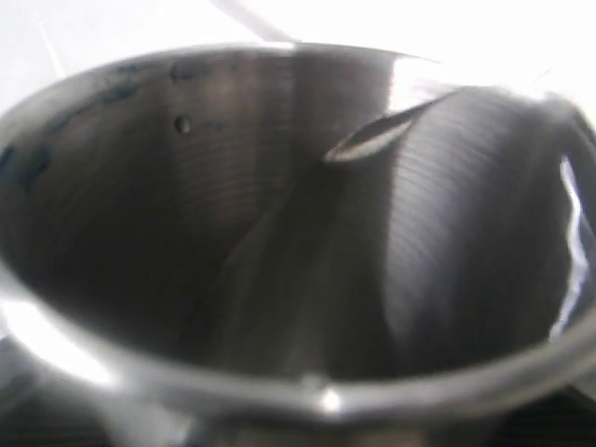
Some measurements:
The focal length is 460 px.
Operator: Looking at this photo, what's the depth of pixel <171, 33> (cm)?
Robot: 49.4 cm.
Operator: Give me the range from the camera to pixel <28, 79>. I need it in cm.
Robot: 38.4 cm.
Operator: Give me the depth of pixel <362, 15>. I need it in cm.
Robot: 53.3 cm.
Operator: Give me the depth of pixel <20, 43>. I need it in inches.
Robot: 15.5 in.
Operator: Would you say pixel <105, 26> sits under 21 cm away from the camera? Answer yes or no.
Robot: No.
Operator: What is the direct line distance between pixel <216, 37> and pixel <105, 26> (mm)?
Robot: 132 mm.
